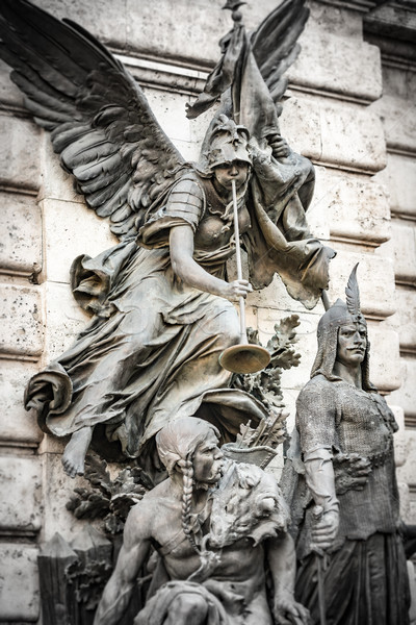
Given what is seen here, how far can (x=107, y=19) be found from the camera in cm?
955

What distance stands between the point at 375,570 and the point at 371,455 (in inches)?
23.1

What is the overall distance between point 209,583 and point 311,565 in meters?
0.68

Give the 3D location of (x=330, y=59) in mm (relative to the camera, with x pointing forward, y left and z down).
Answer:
(10414, -823, -1699)

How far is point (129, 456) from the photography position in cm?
830

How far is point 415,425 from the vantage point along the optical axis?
34.3 feet

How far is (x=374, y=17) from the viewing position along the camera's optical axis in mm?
10812

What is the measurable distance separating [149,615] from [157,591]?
8.1 inches

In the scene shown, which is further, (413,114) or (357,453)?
(413,114)

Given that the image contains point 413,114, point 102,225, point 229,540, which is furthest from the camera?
point 413,114

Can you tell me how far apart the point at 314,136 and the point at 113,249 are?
1886 millimetres

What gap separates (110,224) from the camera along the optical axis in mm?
9094

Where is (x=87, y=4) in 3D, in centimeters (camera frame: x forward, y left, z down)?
(952, 74, -189)

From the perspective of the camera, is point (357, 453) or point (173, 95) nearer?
point (357, 453)

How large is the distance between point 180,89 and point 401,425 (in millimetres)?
2571

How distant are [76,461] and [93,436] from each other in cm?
30

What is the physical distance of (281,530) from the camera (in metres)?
7.50

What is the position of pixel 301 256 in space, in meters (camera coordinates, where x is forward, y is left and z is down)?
(9.15, -0.55, -0.33)

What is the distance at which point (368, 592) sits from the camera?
25.7 ft

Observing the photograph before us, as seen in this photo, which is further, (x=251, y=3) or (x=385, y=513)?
(x=251, y=3)

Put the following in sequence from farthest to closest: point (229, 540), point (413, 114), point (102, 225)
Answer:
point (413, 114) → point (102, 225) → point (229, 540)

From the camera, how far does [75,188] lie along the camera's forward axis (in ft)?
29.8

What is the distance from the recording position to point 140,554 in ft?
24.7
